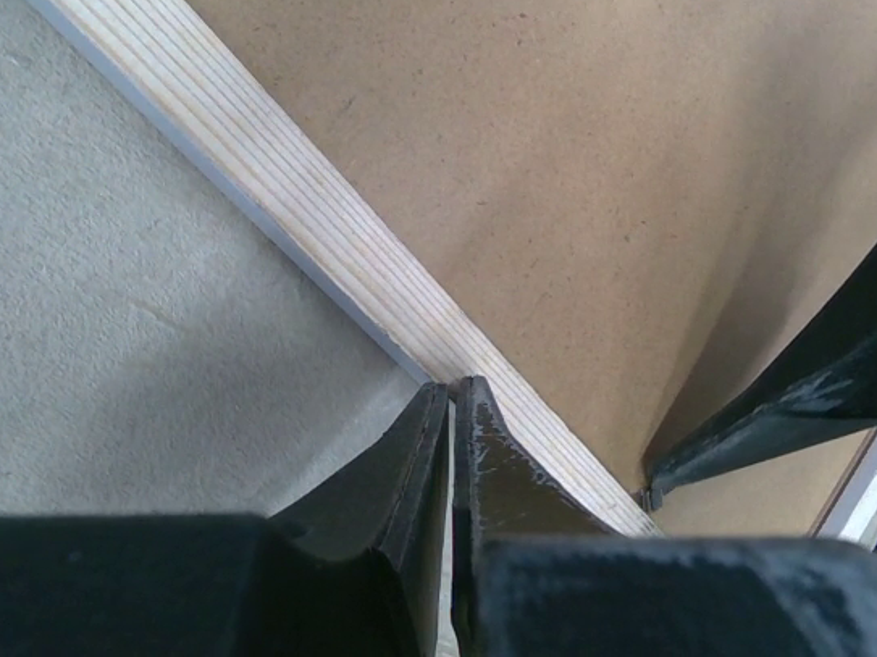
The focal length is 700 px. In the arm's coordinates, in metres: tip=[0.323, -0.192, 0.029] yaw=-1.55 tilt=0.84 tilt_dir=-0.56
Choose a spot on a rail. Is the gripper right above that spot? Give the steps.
Rail: pixel (281, 189)
Going straight down, the gripper lands at: (419, 373)
Error right in the picture ≈ -0.034 m
Error up in the picture ≈ 0.043 m
Picture right, in the arm's axes = (cos(yaw), sin(yaw)) = (cos(-1.55), sin(-1.55)) = (0.021, -1.000)
Picture up, in the arm's axes = (-sin(yaw), cos(yaw)) = (1.000, 0.021)
Move = error right × picture right + error up × picture up = -0.034 × (0.021, -1.000) + 0.043 × (1.000, 0.021) = (0.042, 0.035) m
Goal = tip + move = (0.323, -0.192) + (0.042, 0.035) = (0.365, -0.157) m
Distance to move = √(0.042² + 0.035²) = 0.055 m
Lined up (within 0.02 m)? 0.055 ≥ 0.02, so no
